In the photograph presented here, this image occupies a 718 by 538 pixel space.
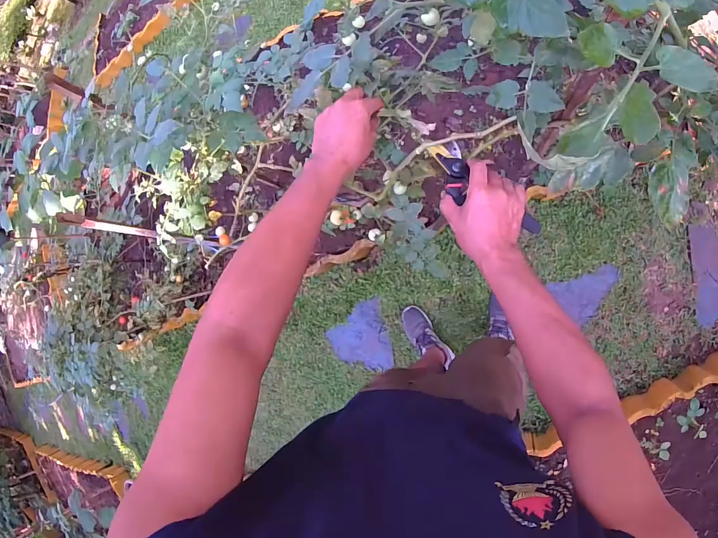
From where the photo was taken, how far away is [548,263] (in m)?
1.28

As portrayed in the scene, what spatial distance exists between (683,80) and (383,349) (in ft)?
4.68

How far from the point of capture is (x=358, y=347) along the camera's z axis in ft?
4.95

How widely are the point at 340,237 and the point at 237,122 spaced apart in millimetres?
823

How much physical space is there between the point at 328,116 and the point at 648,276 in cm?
134.0

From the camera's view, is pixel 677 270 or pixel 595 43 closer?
pixel 595 43

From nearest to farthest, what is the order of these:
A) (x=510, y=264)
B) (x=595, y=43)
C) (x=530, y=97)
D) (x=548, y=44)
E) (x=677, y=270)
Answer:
(x=595, y=43) → (x=548, y=44) → (x=530, y=97) → (x=510, y=264) → (x=677, y=270)

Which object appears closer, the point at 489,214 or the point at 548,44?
the point at 548,44

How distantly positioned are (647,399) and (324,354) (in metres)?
1.29

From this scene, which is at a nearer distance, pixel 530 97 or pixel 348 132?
pixel 530 97

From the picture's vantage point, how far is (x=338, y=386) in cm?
156.3

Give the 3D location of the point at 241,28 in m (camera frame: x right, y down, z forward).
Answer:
(-0.653, -1.185, 1.633)

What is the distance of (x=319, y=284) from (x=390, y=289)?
0.29 m

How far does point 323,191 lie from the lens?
43.7 centimetres

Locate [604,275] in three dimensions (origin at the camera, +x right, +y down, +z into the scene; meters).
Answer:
(0.894, 0.035, 1.227)

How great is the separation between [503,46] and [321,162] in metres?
0.25

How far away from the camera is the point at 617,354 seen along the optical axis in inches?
48.19

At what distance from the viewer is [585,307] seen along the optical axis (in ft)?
4.11

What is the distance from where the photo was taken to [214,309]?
0.35m

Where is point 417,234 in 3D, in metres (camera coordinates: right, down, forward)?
(0.100, -0.060, 0.660)

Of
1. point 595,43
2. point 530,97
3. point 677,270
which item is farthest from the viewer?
point 677,270

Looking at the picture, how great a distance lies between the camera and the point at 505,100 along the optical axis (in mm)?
368

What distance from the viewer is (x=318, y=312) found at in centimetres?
158.1
